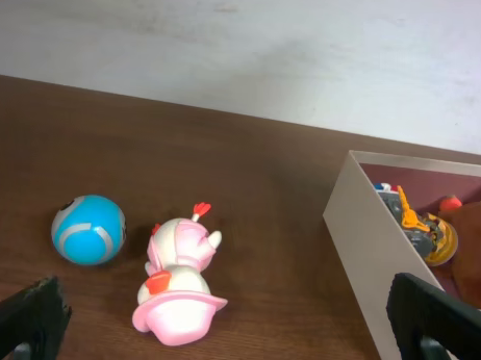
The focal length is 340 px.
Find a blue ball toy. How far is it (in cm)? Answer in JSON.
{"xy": [90, 221], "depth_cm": 26.5}
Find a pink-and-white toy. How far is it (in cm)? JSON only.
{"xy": [178, 307], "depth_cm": 22.7}
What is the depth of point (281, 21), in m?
0.543
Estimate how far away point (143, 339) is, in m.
0.250
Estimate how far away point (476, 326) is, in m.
0.064
